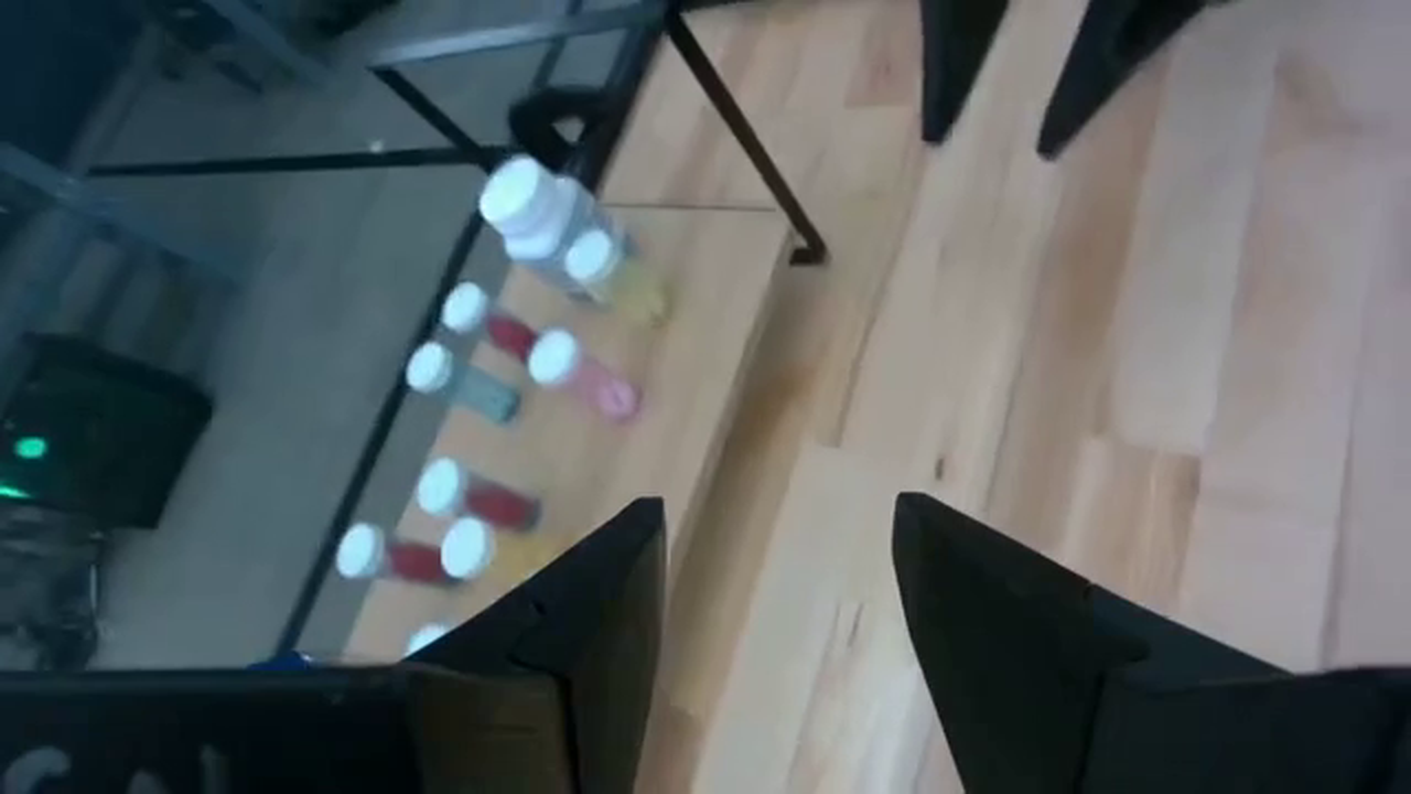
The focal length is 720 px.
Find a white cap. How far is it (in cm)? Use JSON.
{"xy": [468, 548], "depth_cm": 31.9}
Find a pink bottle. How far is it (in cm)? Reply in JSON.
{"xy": [565, 371], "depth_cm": 33.3}
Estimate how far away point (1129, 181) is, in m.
0.346
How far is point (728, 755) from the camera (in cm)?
33.9
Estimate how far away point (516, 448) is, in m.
0.414
